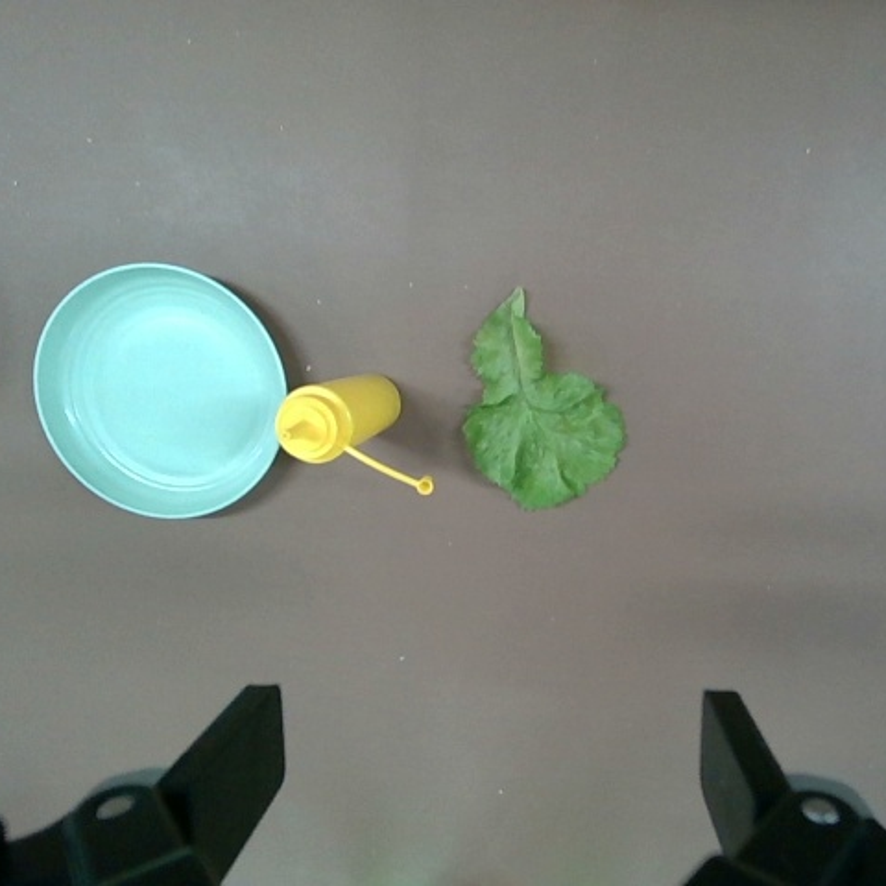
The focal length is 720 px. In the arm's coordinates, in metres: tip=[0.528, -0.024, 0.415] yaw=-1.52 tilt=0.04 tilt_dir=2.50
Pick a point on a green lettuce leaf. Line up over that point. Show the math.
Green lettuce leaf: pixel (543, 414)
Going straight down, the gripper lands at: (540, 445)
Error right in the image: about 0.002 m
Error up in the image: about 0.025 m
Image right, in the arm's axes = (cos(yaw), sin(yaw)) = (cos(-1.52), sin(-1.52)) = (0.051, -0.999)
Image up, in the arm's axes = (-sin(yaw), cos(yaw)) = (0.999, 0.051)
Move = error right * image right + error up * image up = 0.002 * (0.051, -0.999) + 0.025 * (0.999, 0.051) = (0.025, -0.001) m
New position = tip + move = (0.528, -0.024) + (0.025, -0.001) = (0.553, -0.025) m
Length of the move = sqrt(0.025^2 + (-0.001)^2) = 0.025 m
Lined up before moving (within 0.02 m)? 0.025 >= 0.02, so no
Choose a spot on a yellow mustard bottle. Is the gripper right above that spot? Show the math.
Yellow mustard bottle: pixel (335, 418)
Going straight down, the gripper lands at: (540, 445)
Error right in the image: about -0.119 m
Error up in the image: about 0.038 m
Image right, in the arm's axes = (cos(yaw), sin(yaw)) = (cos(-1.52), sin(-1.52)) = (0.051, -0.999)
Image up, in the arm's axes = (-sin(yaw), cos(yaw)) = (0.999, 0.051)
Move = error right * image right + error up * image up = -0.119 * (0.051, -0.999) + 0.038 * (0.999, 0.051) = (0.032, 0.121) m
New position = tip + move = (0.528, -0.024) + (0.032, 0.121) = (0.560, 0.097) m
Length of the move = sqrt(0.032^2 + 0.121^2) = 0.125 m
Lined up (within 0.02 m)? 0.125 >= 0.02, so no
